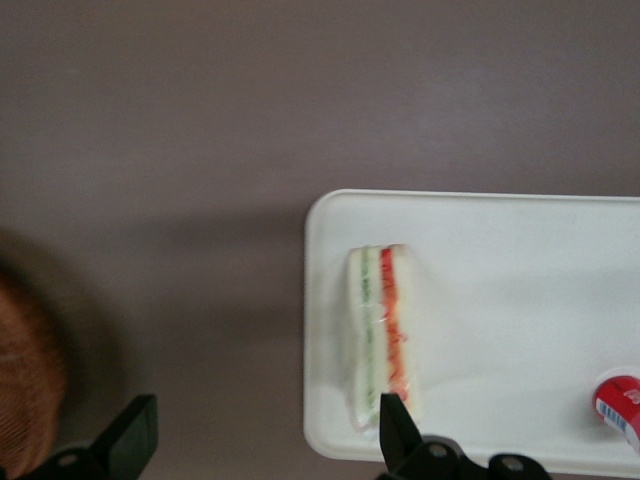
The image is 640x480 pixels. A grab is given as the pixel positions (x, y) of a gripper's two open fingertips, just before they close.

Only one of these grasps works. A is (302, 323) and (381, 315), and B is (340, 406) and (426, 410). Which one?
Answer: B

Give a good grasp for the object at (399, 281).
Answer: [[339, 371], [423, 363]]

